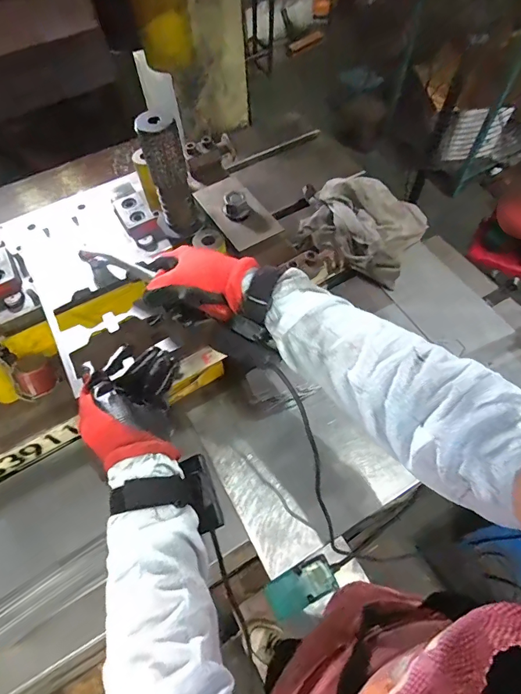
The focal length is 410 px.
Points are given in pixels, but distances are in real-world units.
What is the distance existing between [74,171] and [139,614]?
1334 mm

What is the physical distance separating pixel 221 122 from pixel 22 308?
0.750 metres

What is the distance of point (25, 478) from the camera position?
506 millimetres

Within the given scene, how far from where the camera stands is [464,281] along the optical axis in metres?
0.764

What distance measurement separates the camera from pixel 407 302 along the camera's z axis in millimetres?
722

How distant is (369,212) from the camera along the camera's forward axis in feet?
2.614

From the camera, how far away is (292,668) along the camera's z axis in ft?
1.785

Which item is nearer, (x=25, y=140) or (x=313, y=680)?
(x=313, y=680)

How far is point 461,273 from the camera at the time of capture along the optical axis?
77.5 cm

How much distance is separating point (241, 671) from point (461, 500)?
1.151 m

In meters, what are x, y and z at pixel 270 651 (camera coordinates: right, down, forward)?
(0.028, 0.835, 1.125)

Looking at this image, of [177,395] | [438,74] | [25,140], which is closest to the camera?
[177,395]

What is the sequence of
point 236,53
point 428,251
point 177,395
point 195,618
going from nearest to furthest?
1. point 195,618
2. point 177,395
3. point 428,251
4. point 236,53

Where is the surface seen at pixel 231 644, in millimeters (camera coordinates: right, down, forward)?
(-82, 848, 1169)

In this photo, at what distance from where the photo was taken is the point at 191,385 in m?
0.617

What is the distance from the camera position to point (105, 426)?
0.356 meters

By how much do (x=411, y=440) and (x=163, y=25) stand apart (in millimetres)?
365

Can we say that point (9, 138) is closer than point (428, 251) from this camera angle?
No

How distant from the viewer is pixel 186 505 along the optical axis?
0.357m

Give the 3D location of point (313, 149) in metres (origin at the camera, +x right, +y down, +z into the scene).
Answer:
(0.132, -0.488, 1.016)

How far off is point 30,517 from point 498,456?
0.508 meters

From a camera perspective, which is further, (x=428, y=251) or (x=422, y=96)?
(x=422, y=96)

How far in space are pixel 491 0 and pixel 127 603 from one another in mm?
1406
